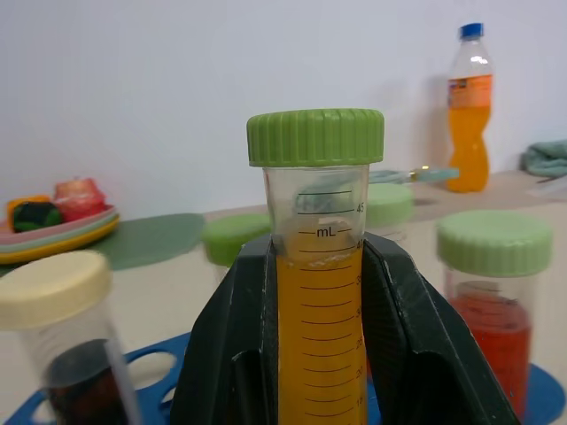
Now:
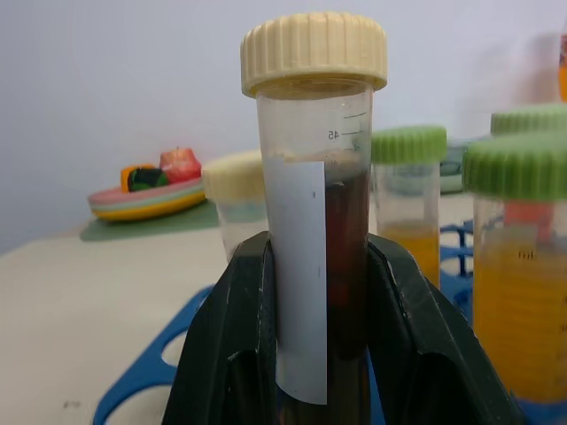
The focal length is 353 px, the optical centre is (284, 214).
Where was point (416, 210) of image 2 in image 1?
hidden
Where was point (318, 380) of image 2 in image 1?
out of view
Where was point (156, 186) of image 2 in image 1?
[45, 225]
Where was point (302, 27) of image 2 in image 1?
moved
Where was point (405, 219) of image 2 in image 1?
hidden
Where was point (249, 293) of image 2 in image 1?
on the gripper
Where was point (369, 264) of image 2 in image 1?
on the gripper
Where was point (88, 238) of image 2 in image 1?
out of view
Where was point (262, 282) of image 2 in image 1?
on the gripper
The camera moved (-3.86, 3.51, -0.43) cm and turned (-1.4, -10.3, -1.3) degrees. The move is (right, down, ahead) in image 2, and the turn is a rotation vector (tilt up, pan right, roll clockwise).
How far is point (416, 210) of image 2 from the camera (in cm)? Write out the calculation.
Same point in image 1: hidden, so can't triangulate
Estimated depth ~ 14.9 cm
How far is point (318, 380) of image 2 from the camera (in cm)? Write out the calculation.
Same point in image 1: out of view, so can't triangulate
Estimated depth ~ 8.2 cm
